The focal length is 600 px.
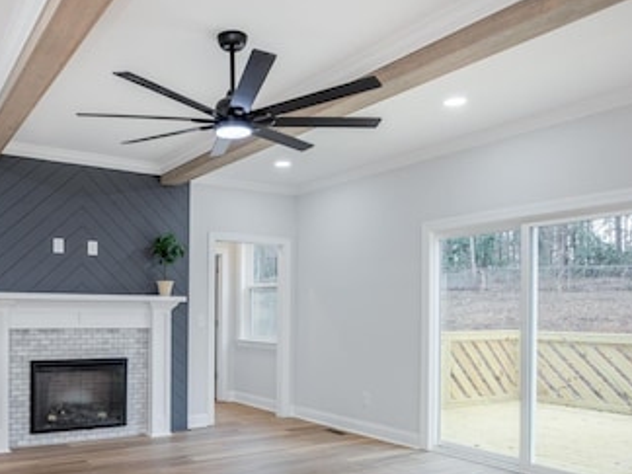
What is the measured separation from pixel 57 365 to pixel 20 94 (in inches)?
106

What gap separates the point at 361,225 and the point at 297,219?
106cm

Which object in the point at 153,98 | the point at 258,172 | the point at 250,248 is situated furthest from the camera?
the point at 250,248

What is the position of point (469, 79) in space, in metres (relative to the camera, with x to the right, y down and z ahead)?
(0.91, -0.96, 4.06)

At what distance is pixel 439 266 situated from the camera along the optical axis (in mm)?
5615

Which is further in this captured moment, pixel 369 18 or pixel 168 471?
pixel 168 471

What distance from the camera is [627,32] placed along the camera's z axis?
3.54m

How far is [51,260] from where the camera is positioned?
5.28 meters

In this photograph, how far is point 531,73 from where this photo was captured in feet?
13.2

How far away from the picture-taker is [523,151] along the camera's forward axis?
4.99 m

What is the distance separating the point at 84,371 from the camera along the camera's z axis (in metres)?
5.33

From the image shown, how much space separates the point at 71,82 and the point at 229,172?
8.60 feet

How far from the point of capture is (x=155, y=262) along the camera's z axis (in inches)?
233

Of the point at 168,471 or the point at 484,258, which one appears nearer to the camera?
the point at 168,471

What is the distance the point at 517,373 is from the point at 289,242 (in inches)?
117

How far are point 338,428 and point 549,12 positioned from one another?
447 centimetres

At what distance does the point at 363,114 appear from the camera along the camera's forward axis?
4.66 metres

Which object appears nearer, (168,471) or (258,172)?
(168,471)

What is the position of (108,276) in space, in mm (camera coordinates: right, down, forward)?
(-2021, 376, 5603)

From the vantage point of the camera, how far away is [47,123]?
15.1 ft

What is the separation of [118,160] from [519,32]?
12.5 feet

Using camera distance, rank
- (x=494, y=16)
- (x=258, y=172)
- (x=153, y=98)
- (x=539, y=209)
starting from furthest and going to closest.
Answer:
(x=258, y=172), (x=539, y=209), (x=153, y=98), (x=494, y=16)

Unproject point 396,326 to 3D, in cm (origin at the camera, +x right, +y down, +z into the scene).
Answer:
(73, 85, 575)
